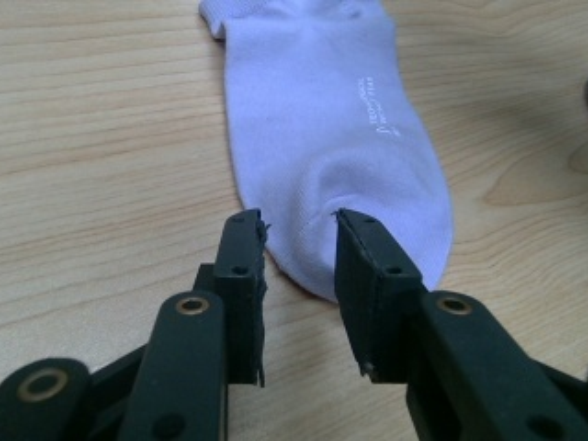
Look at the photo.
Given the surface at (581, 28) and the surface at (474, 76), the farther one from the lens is the surface at (581, 28).
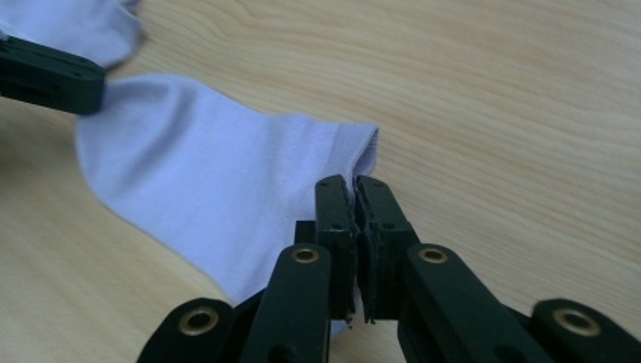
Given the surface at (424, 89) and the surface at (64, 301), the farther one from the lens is the surface at (424, 89).
